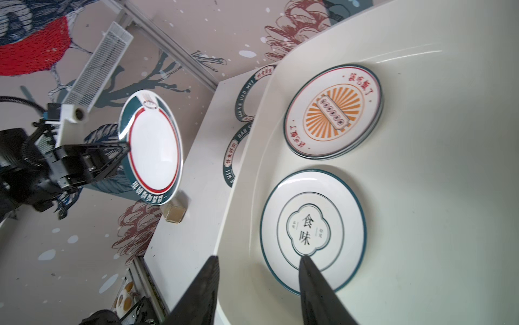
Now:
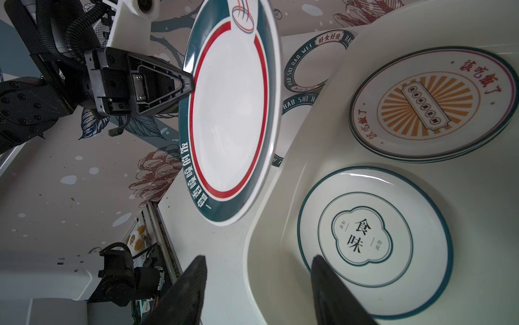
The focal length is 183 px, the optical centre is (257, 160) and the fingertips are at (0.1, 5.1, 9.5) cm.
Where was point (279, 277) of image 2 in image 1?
[251, 288]
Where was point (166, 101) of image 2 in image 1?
[112, 163]
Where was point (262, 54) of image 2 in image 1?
[166, 116]
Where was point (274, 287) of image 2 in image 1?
[245, 298]
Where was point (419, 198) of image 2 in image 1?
[340, 185]
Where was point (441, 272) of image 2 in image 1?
[361, 242]
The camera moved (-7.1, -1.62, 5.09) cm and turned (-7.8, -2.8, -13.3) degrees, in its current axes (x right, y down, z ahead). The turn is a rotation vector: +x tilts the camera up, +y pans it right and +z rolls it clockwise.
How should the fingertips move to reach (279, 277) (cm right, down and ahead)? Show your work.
Match in image 1: (251, 288)
Lens distortion: small
Without the rotation = (251, 288) rotated by (7.8, 2.8, 13.3) degrees = (236, 250)
Shift in x = 236 - 279 = -43 px
Pixels from centre = 236 - 257 = -21 px
Depth = (focal length * move right - pixels from centre * move ahead) / shift = (183 * (-7.1) - (-21) * 5.09) / (-43) = (-1299.3 - (-106.89)) / (-43) = -1192.41 / (-43) = 27.7 cm
Right of the camera: about 3.3 cm
Down from the camera: about 16.6 cm
Offset = (right, down, depth) - fingertips = (3.3, 16.6, 27.7) - (0.1, 5.1, 9.5) = (3.2, 11.5, 18.2) cm
Would the fingertips close on that exact spot? no
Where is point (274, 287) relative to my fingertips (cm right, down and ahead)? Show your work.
Match in image 1: (245, 298)
Lens distortion: small
Without the rotation = (245, 298) rotated by (7.8, 2.8, 13.3) degrees = (229, 257)
Shift in x = 229 - 274 = -45 px
Pixels from centre = 229 - 257 = -28 px
Depth = (focal length * move right - pixels from centre * move ahead) / shift = (183 * (-7.1) - (-28) * 5.09) / (-45) = (-1299.3 - (-142.52)) / (-45) = -1156.78 / (-45) = 25.7 cm
Right of the camera: about 2.3 cm
Down from the camera: about 16.6 cm
Offset = (right, down, depth) - fingertips = (2.3, 16.6, 25.7) - (0.1, 5.1, 9.5) = (2.2, 11.5, 16.2) cm
Would the fingertips close on that exact spot? no
